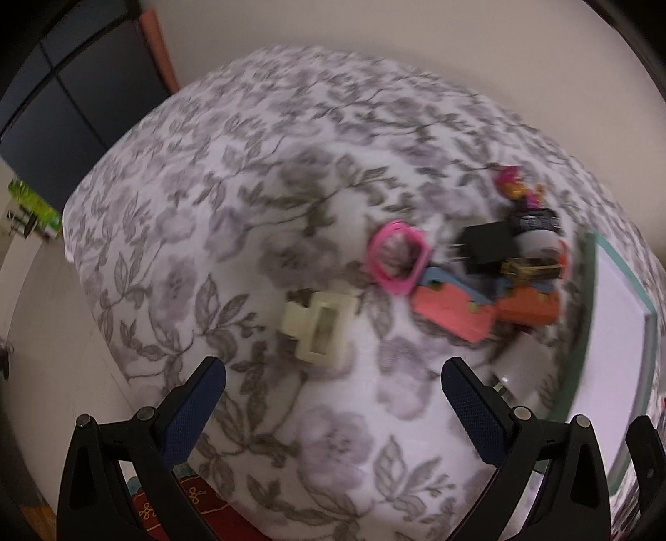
Prompt: From where the camera is, is the spot at 475,133 the more distant one compared to the cream hair clip at 318,328? Answer yes or no.
Response: yes

Prompt: Depth of the floral blanket at 233,207 from the viewer? A rough figure will do.
Response: 25 centimeters

Prompt: i need the depth for the spot at 325,333
A rough figure will do.
Response: 17 centimeters

Prompt: Guess how far the spot at 418,332 is from the lens. A rough figure will do.
Response: 20 centimeters

Prompt: Depth of the spot at 396,162 from the viewer? A rough figure will do.
Response: 26 centimeters

Prompt: What's the depth of the spot at 540,304 in this frame? A rough figure will do.
Response: 16 centimeters

Prompt: When you look at this picture and think about how far things are from the camera, which would you say is nearer, the spot at 245,479 or the spot at 152,244?
Response: the spot at 245,479

